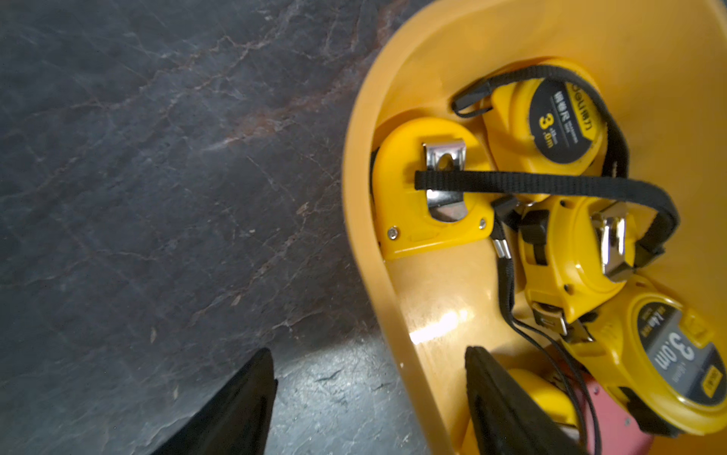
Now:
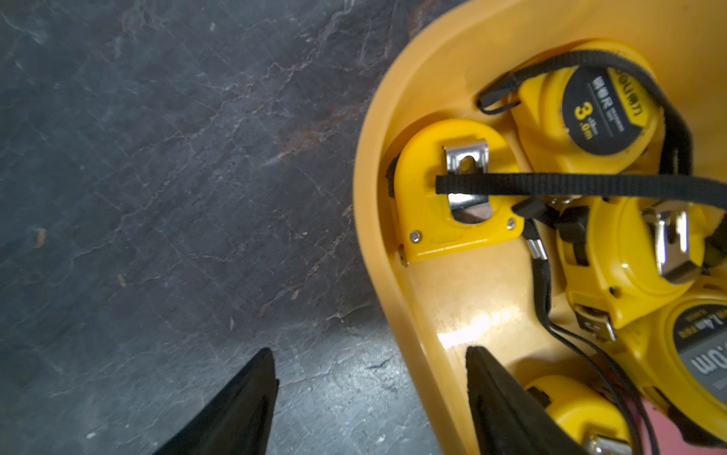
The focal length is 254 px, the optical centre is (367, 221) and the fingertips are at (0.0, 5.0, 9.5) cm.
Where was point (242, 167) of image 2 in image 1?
[179, 149]
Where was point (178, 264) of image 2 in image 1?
[83, 262]
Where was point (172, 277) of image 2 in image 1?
[73, 278]
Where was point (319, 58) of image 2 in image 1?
[279, 39]
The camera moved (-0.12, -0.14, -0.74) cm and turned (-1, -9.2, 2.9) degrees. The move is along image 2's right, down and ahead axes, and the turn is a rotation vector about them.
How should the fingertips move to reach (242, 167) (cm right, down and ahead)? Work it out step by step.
Match in image 1: (179, 149)
Lens distortion: small
Corrected for the turn = (179, 149) rotated by (1, 9.2, -2.9) degrees = (232, 159)
Shift in x = 232 − 242 = -10 px
Pixels from centre = 232 − 367 = -135 px
Depth = (focal length × move right − pixels from centre × move ahead) ÷ shift = (254 × (-0.12) − (-135) × (-0.74)) ÷ (-10) = (-30.48 − 99.9) ÷ (-10) = -130.38 ÷ (-10) = 13.0 cm
Right of the camera ≈ -6.4 cm
Down from the camera ≈ -2.6 cm
From the fingertips = (right, down, depth) − fingertips = (-6.4, -2.6, 13.0) − (0.0, 5.0, 9.5) = (-6.4, -7.6, 3.5) cm
Would the fingertips close on that exact spot? no
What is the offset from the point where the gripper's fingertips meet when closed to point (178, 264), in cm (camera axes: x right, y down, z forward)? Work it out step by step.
Match in image 1: (83, 262)
Lens distortion: small
Corrected for the turn = (83, 262) rotated by (1, 9.2, -2.9) degrees = (164, 263)
Shift in x = 164 − 178 = -14 px
Pixels from centre = 164 − 367 = -203 px
Depth = (focal length × move right − pixels from centre × move ahead) ÷ shift = (254 × (-0.12) − (-203) × (-0.74)) ÷ (-14) = (-30.48 − 150.22) ÷ (-14) = -180.7 ÷ (-14) = 12.9 cm
Right of the camera = (x − centre x) × depth ÷ focal length = (178 − 367) × 12.9 ÷ 254 = -9.6 cm
Down from the camera = (y − centre y) × depth ÷ focal length = (264 − 221) × 12.9 ÷ 254 = 2.2 cm
From the fingertips = (right, down, depth) − fingertips = (-9.6, 2.2, 12.9) − (0.0, 5.0, 9.5) = (-9.6, -2.8, 3.4) cm
Would the fingertips close on that exact spot? no
